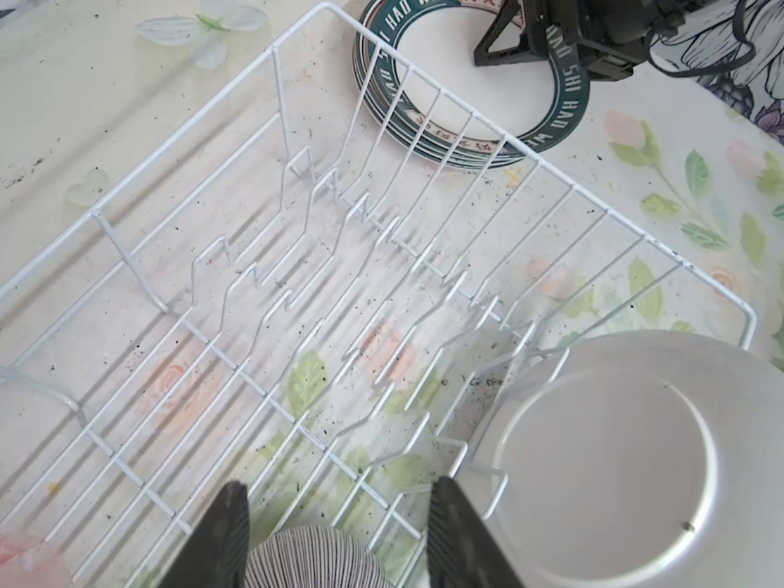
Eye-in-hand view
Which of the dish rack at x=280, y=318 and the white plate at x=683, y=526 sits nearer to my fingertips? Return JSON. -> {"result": "white plate"}
